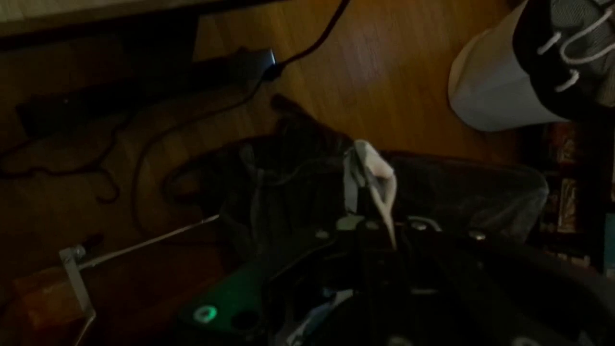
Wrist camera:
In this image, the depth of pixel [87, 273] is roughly 36.1 inches.
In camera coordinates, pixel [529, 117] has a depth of 44.8 inches.
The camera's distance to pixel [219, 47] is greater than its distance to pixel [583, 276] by 36.2 inches.
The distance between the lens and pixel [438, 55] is 51.3 inches.
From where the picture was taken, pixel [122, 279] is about 37.4 inches away.
